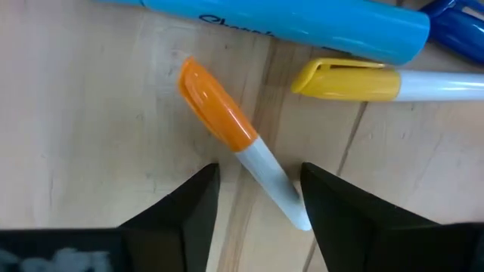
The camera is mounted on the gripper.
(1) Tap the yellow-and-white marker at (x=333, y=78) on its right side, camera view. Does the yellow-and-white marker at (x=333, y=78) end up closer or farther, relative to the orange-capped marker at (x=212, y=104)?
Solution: closer
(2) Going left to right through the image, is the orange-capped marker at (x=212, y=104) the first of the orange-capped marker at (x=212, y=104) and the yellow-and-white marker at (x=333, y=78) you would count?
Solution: yes
